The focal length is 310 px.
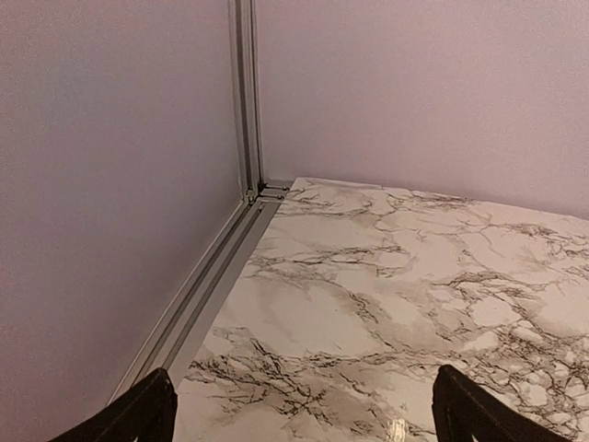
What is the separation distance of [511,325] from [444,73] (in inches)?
13.34

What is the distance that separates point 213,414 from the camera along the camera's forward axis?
0.193m

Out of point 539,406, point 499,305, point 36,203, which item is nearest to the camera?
point 36,203

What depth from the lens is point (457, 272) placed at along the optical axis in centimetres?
31.6

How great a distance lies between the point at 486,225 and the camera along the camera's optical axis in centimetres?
39.1

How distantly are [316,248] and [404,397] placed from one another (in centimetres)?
19.6

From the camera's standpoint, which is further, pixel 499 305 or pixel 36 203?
pixel 499 305

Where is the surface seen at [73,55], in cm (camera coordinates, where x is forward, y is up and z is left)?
(15.4, 12.0, 15.9)

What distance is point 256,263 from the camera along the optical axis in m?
0.333

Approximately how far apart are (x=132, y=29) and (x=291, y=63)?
0.260 meters

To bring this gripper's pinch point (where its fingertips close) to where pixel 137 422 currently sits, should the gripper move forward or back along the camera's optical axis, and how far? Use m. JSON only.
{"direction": "back", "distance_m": 0.025}

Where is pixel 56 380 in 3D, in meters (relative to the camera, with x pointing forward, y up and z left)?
(0.162, -0.114, 0.181)

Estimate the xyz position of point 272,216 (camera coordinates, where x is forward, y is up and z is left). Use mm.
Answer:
(412, 14, 37)

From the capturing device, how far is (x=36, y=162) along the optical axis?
147mm

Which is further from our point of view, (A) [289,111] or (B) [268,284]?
(A) [289,111]

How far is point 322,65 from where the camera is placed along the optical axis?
16.11 inches

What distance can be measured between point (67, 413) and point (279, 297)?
22.1 centimetres

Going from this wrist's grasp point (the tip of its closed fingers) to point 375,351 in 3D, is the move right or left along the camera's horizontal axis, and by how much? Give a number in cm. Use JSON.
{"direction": "right", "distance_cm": 6.1}

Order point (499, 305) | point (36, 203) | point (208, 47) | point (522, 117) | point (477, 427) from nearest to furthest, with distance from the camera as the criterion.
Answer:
point (477, 427) < point (36, 203) < point (499, 305) < point (208, 47) < point (522, 117)

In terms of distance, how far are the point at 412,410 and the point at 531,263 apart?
0.262m

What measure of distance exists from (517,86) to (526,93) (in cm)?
2.0

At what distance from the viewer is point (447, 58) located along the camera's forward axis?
1.177 ft

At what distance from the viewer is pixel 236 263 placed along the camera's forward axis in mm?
355

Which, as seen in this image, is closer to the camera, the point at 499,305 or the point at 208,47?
the point at 499,305

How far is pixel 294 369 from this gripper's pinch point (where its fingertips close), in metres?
0.148

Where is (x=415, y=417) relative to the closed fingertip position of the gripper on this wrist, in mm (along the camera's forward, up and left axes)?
(95, -86, -83)

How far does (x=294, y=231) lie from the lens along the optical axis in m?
0.383
